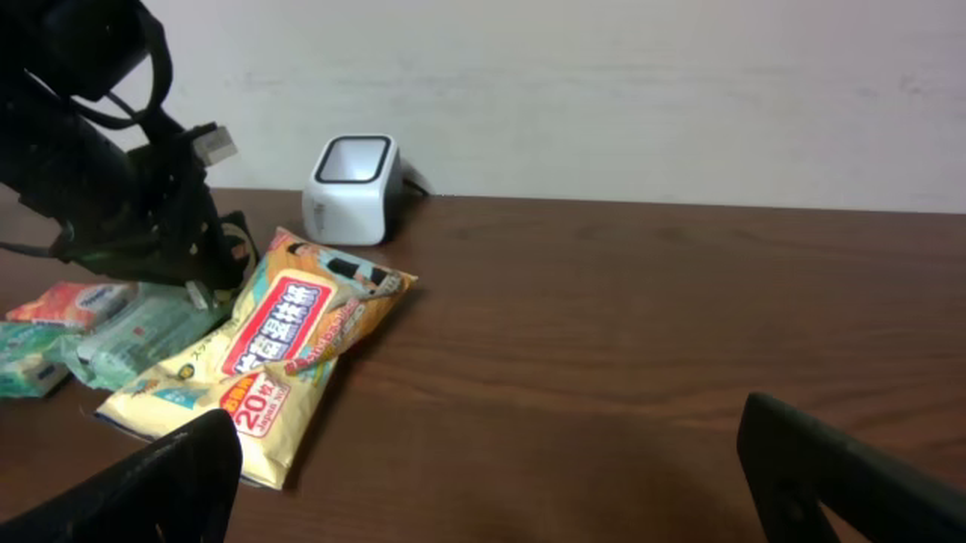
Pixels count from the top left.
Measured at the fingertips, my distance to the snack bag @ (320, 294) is 28 centimetres.
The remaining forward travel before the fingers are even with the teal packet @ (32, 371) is 20 centimetres.
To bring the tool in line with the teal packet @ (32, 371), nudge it left.
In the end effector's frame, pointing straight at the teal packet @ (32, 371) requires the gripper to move down.
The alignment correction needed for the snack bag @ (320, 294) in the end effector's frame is 11 centimetres to the left and 9 centimetres down.
